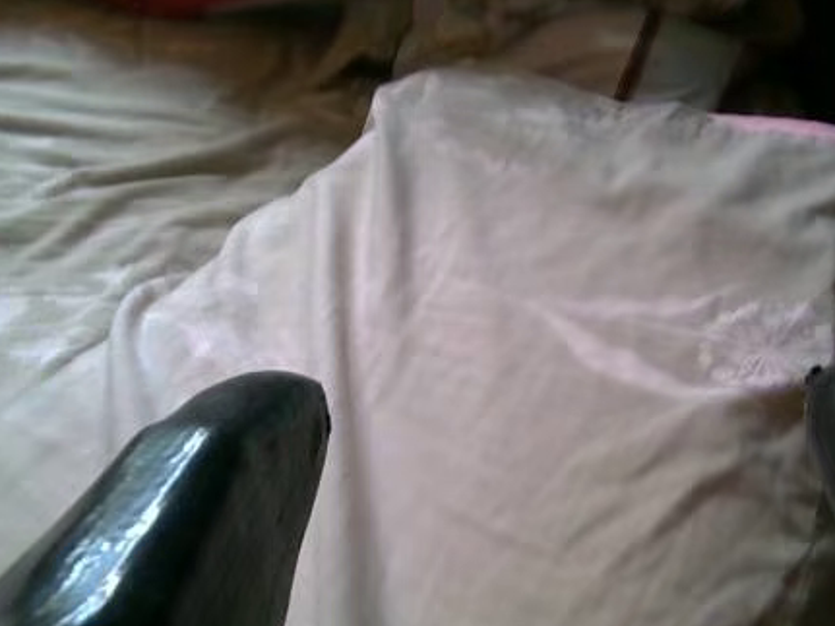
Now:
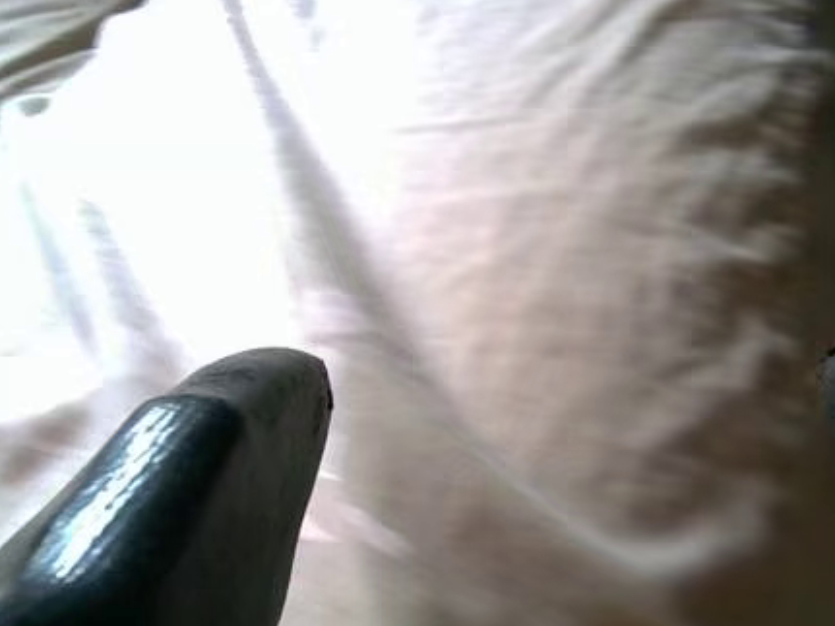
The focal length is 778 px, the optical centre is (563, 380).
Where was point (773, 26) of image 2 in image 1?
[793, 513]
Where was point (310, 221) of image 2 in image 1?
[351, 604]
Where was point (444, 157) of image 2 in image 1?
[482, 577]
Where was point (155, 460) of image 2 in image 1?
on the gripper
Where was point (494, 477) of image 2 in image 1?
out of view
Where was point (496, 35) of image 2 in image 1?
[559, 438]
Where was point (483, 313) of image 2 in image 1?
out of view
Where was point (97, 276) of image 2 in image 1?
hidden
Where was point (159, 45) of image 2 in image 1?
[269, 292]
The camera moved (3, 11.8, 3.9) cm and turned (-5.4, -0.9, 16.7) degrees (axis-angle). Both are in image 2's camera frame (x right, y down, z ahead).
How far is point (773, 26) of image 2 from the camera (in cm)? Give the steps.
Same point in image 1: (793, 513)
Lens distortion: small
With the camera's turn undone = (793, 513) rotated by (5.4, 0.9, -16.7) degrees = (822, 367)
Shift in y = 367 - 26 = 341 px
Pixels from centre = 367 - 380 = -13 px
Depth = (focal length * move down - pixels from centre * move ahead) / shift = (778 * 11.8 - (-13) * 3.9) / 341 = (9180.4 - (-50.7)) / 341 = 9231.1 / 341 = 27.1 cm
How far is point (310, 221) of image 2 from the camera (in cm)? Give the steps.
Same point in image 1: (351, 604)
Lens distortion: small
With the camera's turn undone = (351, 604) rotated by (5.4, 0.9, -16.7) degrees = (430, 575)
Shift in y = 575 - 221 = 354 px
Pixels from centre = 575 - 380 = 195 px
Depth = (focal length * move down - pixels from centre * move ahead) / shift = (778 * 11.8 - 195 * 3.9) / 354 = (9180.4 - 760.5) / 354 = 8419.9 / 354 = 23.8 cm
